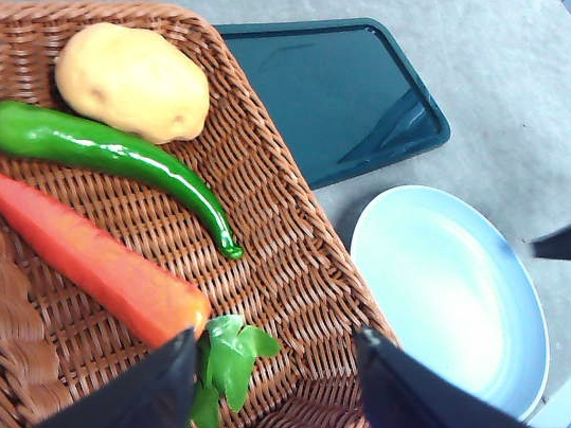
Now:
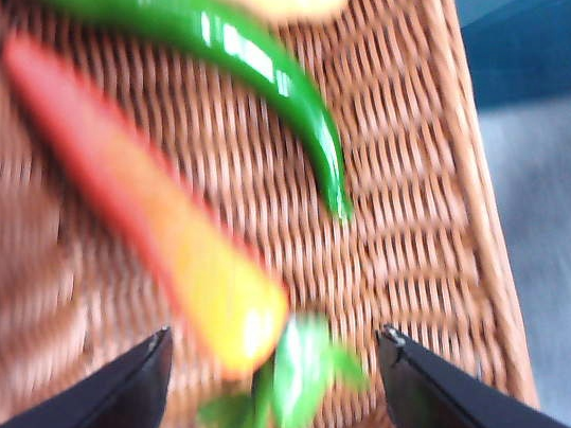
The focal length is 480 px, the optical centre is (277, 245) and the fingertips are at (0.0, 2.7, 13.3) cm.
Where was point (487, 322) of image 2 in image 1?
[347, 290]
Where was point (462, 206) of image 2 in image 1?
[310, 227]
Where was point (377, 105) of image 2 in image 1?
[240, 182]
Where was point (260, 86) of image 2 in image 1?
[160, 182]
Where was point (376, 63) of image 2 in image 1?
[232, 158]
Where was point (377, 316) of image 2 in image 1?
[279, 320]
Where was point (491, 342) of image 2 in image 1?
[352, 303]
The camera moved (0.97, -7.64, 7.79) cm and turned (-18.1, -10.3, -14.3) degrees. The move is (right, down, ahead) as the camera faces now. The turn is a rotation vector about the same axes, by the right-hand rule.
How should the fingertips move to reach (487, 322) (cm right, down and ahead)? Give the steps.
Same point in image 1: (347, 290)
Lens distortion: small
With the camera's turn undone = (347, 290) rotated by (18.1, 10.3, 14.3) degrees = (445, 165)
Shift in y = 165 - 322 = -157 px
Pixels from centre = 165 - 245 = -80 px
Depth = (focal length * move down - pixels from centre * move ahead) / shift = (480 * (-7.64) - (-80) * 7.79) / (-157) = (-3667.2 - (-623.2)) / (-157) = -3044 / (-157) = 19.4 cm
Right of the camera = (x - centre x) * depth / focal length = (487 - 277) * 19.4 / 480 = 8.5 cm
Down from the camera = (y - centre y) * depth / focal length = (322 - 245) * 19.4 / 480 = 3.1 cm
From the fingertips = (right, down, depth) - fingertips = (8.5, 3.1, 19.4) - (0.0, 2.7, 13.3) = (8.5, 0.4, 6.1) cm
Between the fingers? no
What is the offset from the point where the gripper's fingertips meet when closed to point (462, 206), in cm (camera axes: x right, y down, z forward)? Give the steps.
Same point in image 1: (310, 227)
Lens distortion: small
With the camera's turn undone = (310, 227) rotated by (18.1, 10.3, 14.3) degrees = (427, 88)
Shift in y = 88 - 206 = -118 px
Pixels from centre = 88 - 245 = -157 px
Depth = (focal length * move down - pixels from centre * move ahead) / shift = (480 * (-7.64) - (-157) * 7.79) / (-118) = (-3667.2 - (-1223.03)) / (-118) = -2444.17 / (-118) = 20.7 cm
Right of the camera = (x - centre x) * depth / focal length = (462 - 277) * 20.7 / 480 = 8.0 cm
Down from the camera = (y - centre y) * depth / focal length = (206 - 245) * 20.7 / 480 = -1.7 cm
From the fingertips = (right, down, depth) - fingertips = (8.0, -1.7, 20.7) - (0.0, 2.7, 13.3) = (8.0, -4.4, 7.4) cm
Between the fingers? no
